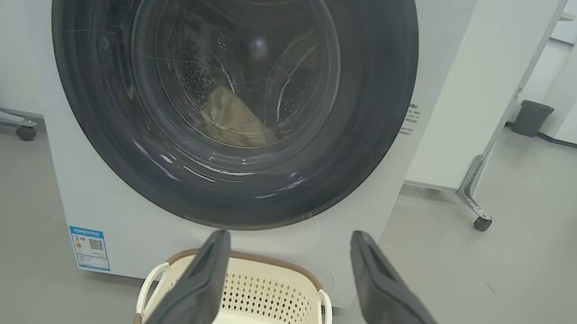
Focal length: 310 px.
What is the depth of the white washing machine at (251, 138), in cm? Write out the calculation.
Physical size ~ 59.2 cm
Edge pixels: (49, 138), (419, 138)
Size in the image = 419 - 49 = 370 px
Depth = focal length * physical size / size in the image = 310 * 59.2 / 370 = 49.6 cm
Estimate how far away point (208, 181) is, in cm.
50.5
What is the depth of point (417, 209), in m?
1.233
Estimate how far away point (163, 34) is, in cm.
45.3
